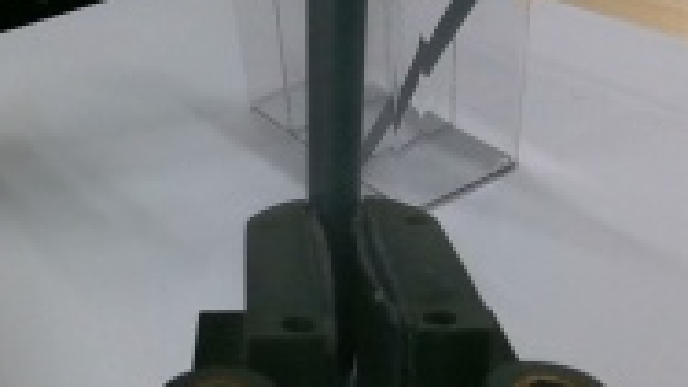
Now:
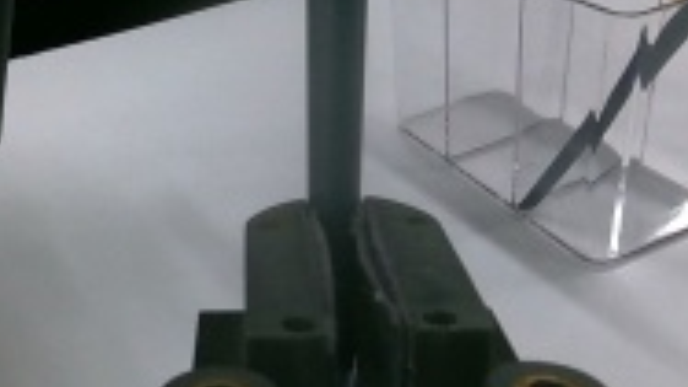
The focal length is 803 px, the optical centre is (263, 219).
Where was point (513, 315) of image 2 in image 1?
hidden
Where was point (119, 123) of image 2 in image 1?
out of view
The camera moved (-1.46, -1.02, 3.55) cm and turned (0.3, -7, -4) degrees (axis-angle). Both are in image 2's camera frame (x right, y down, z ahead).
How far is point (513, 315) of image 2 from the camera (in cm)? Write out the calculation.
In image 1: hidden, so can't triangulate
Estimated depth ≈ 24.2 cm
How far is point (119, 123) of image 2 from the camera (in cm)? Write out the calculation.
In image 1: out of view, so can't triangulate
Estimated depth ≈ 39.2 cm
